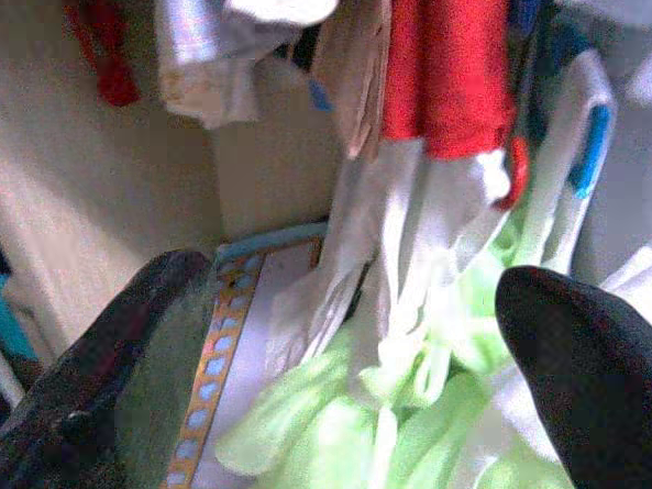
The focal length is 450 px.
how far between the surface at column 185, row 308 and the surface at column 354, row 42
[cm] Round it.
16 centimeters

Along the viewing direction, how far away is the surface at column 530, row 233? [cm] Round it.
26 centimeters

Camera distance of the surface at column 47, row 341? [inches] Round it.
19 inches

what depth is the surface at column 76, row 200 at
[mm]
461 millimeters

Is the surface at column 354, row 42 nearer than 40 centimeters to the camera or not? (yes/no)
Yes

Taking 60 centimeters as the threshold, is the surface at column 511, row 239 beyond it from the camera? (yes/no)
No

